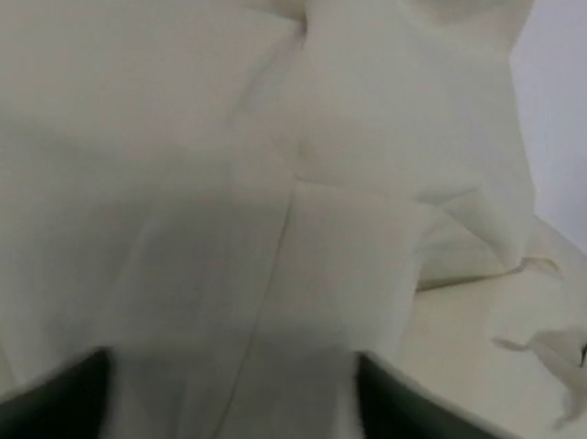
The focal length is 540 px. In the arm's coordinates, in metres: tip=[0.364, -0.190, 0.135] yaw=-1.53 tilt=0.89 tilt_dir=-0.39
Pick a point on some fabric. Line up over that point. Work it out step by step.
Fabric: pixel (96, 201)
Going straight down, the gripper lands at: (132, 313)
Gap right in the image ≈ -0.030 m
Gap up in the image ≈ 0.044 m
Image right, in the arm's axes = (cos(yaw), sin(yaw)) = (cos(-1.53), sin(-1.53)) = (0.041, -0.999)
Image up, in the arm's axes = (-sin(yaw), cos(yaw)) = (0.999, 0.041)
Move = gap right × image right + gap up × image up = -0.030 × (0.041, -0.999) + 0.044 × (0.999, 0.041) = (0.043, 0.032) m
Goal = tip + move = (0.364, -0.190) + (0.043, 0.032) = (0.407, -0.158) m
Distance to move = √(0.043² + 0.032²) = 0.054 m
Lined up before the move (within 0.02 m)? 0.054 ≥ 0.02, so no
